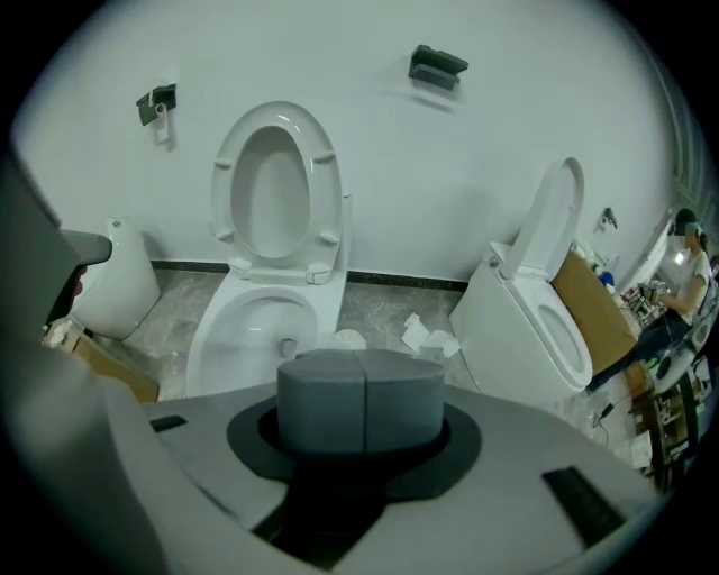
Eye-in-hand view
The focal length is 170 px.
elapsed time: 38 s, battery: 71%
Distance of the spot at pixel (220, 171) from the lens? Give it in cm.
29.6

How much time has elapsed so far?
38 seconds

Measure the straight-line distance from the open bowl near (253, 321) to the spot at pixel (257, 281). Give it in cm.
15.3

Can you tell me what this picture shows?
It is a fisheye view of a room with several white toilets along a pale wall, dark holders mounted above them, and a person near cluttered items at the far right.

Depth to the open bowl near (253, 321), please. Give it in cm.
50.3

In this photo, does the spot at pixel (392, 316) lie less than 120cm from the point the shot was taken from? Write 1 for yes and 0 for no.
1

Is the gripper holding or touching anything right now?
No, the gripper doesn't appear to be holding or touching anything.

